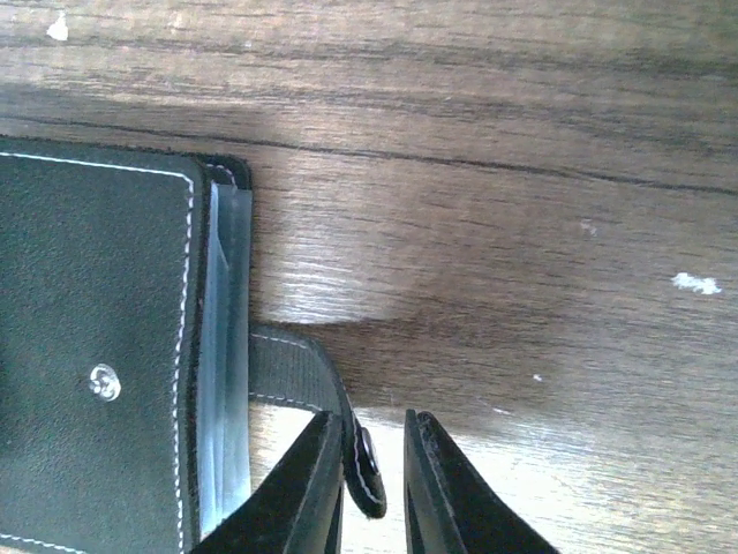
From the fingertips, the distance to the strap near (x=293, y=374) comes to 2.9 cm.
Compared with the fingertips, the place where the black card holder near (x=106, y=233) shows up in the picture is higher.
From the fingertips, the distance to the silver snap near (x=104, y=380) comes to 6.2 cm.
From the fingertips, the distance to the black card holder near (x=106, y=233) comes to 7.1 cm.
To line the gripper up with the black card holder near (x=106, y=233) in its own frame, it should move 5.6 cm left and 4.0 cm up.
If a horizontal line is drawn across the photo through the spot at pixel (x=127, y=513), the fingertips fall above it.
